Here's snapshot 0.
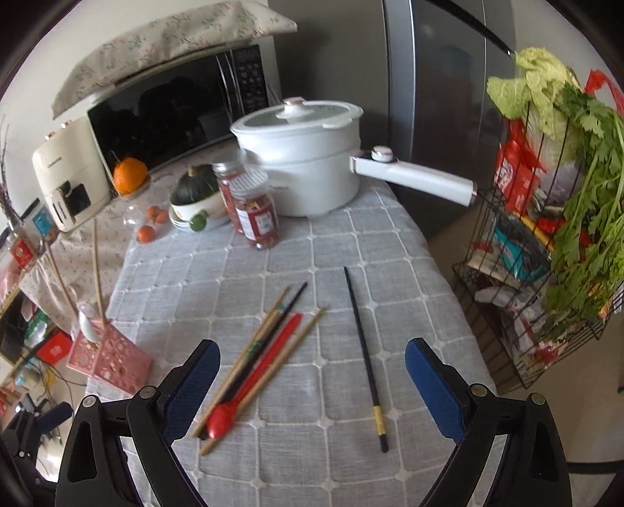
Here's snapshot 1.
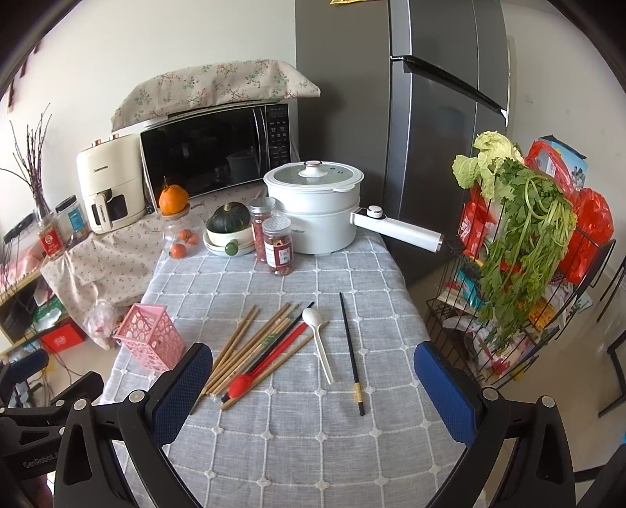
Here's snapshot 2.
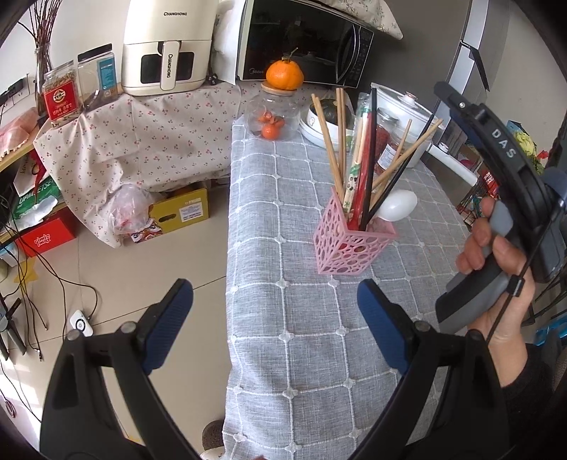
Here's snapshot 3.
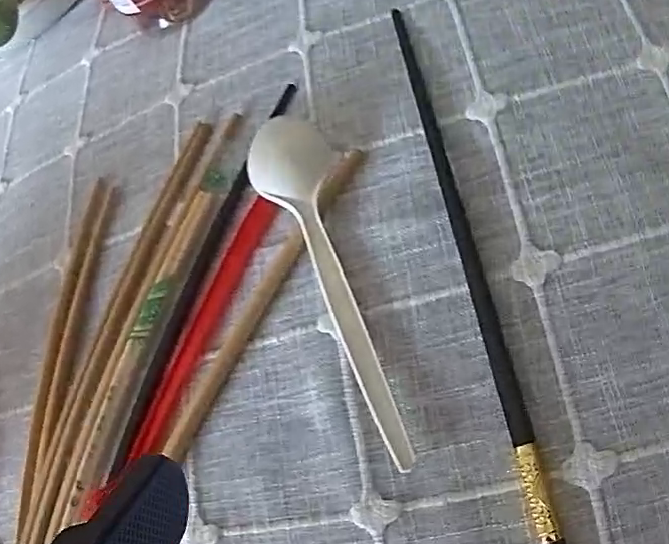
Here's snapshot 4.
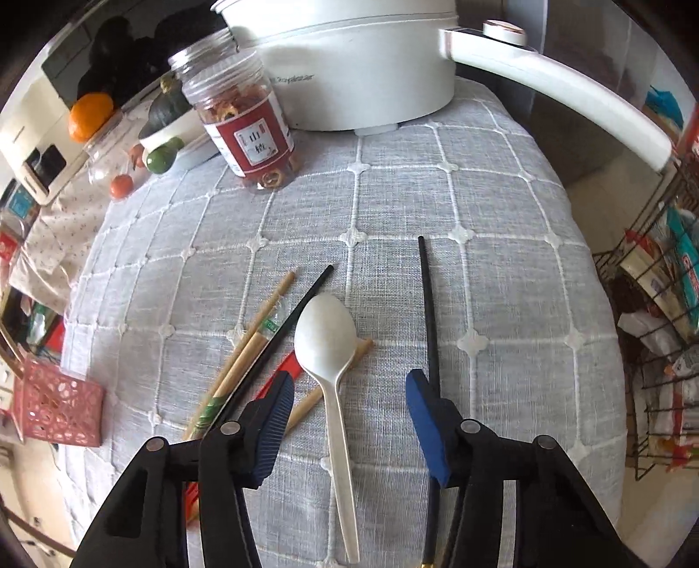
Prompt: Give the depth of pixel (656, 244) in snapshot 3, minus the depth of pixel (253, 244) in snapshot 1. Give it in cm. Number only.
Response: -37.8

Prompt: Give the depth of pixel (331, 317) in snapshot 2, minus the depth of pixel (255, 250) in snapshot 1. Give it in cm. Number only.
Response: -34.6

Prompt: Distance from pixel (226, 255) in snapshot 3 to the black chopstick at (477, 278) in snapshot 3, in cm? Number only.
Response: 10.4

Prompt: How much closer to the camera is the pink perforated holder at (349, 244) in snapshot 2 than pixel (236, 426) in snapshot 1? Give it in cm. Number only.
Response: 3.6

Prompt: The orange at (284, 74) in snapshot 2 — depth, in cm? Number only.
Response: 36.5

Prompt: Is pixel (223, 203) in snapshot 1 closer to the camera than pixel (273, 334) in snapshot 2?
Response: No.

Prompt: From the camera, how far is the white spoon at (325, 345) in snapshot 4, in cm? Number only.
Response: 13.7

